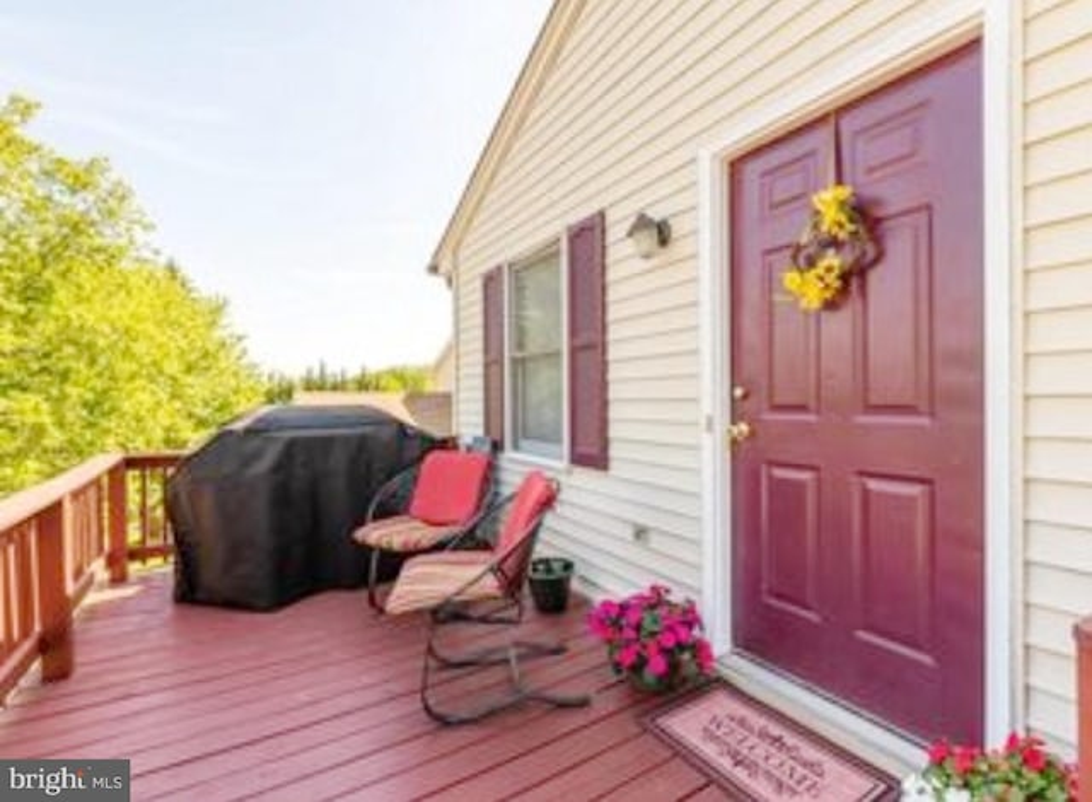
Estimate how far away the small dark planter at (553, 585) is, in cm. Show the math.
Edges: (550, 556), (550, 614)
Physical span ≈ 30.8 cm
Span in pixels = 614 - 556 = 58 px
Focal length ≈ 650 px
Distance from the camera = focal length * physical span / span in pixels = 650 * 30.8 / 58 = 345.2 cm
